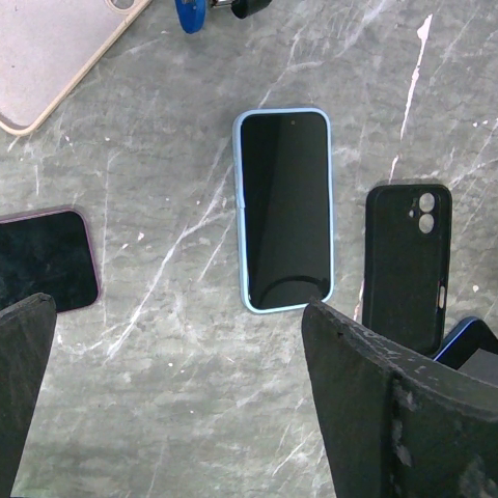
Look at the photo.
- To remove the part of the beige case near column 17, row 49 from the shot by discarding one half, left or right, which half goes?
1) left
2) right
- 1
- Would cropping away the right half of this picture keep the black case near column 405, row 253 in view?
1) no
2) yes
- 1
